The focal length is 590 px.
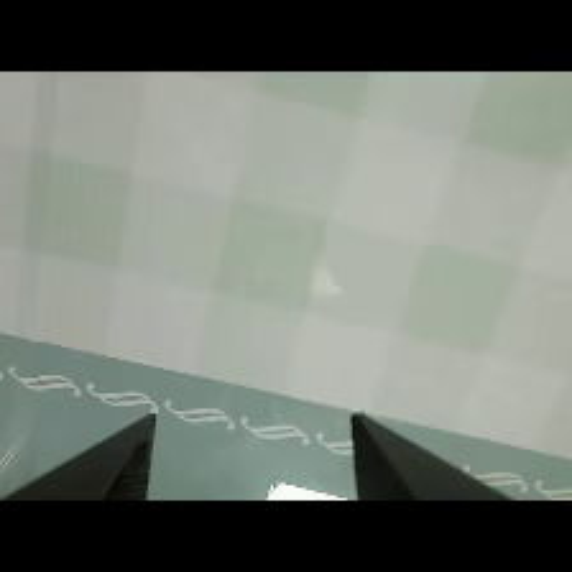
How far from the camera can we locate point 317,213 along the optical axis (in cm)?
23.8

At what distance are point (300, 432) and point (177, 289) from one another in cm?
8.9

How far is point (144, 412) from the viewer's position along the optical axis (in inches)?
10.73

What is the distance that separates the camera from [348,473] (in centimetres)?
28.2

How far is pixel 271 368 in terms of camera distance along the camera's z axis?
264mm

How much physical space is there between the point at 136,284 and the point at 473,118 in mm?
150

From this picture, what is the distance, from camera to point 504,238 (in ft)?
0.790

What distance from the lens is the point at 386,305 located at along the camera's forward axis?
0.826 ft

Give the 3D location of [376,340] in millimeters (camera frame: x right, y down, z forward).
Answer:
(57, 10, 258)

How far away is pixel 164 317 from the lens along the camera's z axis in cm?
25.6

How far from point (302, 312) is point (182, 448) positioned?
88mm

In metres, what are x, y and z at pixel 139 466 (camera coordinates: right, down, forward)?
(-0.032, 0.044, 0.174)

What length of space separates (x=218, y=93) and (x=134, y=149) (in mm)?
39

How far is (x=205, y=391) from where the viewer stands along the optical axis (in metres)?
0.268

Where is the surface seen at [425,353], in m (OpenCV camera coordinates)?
(0.078, 0.015, 0.259)

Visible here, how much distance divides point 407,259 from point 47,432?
182 millimetres

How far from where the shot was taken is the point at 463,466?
0.279m

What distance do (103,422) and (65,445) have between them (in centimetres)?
2.3
